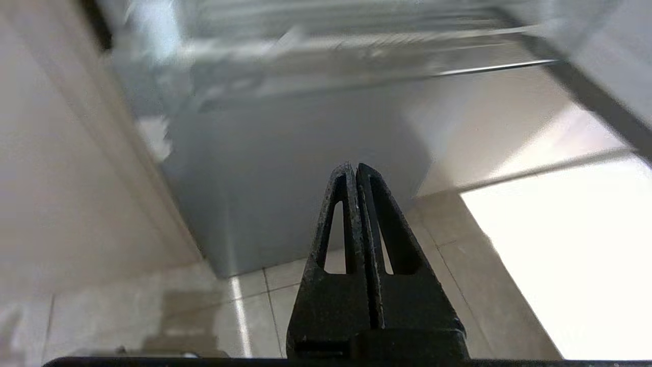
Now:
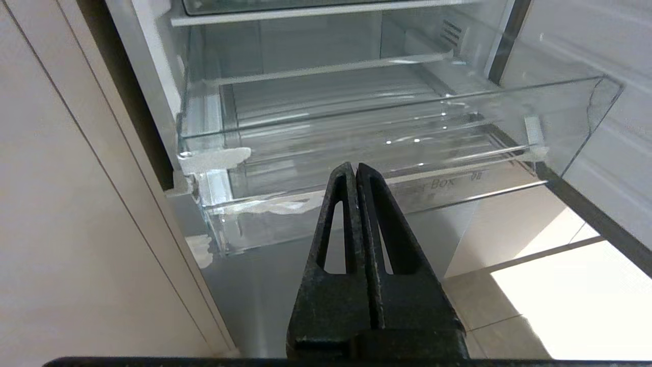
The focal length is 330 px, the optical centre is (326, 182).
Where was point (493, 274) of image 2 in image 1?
[463, 196]
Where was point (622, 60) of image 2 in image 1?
out of view
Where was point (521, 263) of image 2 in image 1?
[490, 187]
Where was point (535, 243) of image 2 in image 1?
[507, 166]
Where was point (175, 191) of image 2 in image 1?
[117, 53]
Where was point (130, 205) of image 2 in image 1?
[64, 78]
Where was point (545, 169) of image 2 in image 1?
[551, 50]
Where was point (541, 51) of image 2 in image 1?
out of view
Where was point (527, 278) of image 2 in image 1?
[494, 200]
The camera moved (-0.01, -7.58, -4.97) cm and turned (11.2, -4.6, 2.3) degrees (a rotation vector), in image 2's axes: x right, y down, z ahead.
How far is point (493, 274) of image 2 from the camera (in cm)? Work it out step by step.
Same point in image 1: (463, 196)
Lens distortion: small
Without the rotation = (463, 196) rotated by (-11.2, 4.6, -2.3) degrees = (501, 257)
Disparity in y = 257 - 274 = -17 px
Pixels from centre = 257 - 182 = 75 px
Depth = (focal length · move down - pixels from centre · move ahead) / disparity = (330 · (-7.58) - 75 · (-4.97)) / (-17) = (-2501.4 - (-372.75)) / (-17) = -2128.65 / (-17) = 125.2 cm
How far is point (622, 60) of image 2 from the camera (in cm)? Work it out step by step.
Same point in image 1: out of view, so can't triangulate
Depth ≈ 33.3 cm
